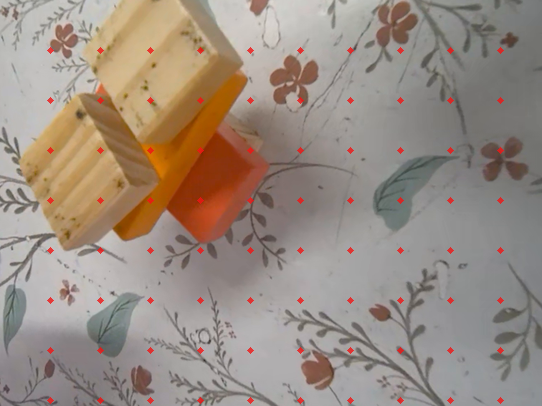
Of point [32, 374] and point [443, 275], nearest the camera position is point [443, 275].
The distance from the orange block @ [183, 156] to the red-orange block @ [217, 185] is 15 mm.
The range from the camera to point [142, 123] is 119 mm.
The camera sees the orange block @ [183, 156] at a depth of 137 mm.
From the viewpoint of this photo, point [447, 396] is 158 mm away.
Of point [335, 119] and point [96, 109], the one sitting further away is point [335, 119].
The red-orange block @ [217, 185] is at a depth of 146 mm.
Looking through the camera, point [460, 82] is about 146 mm away.
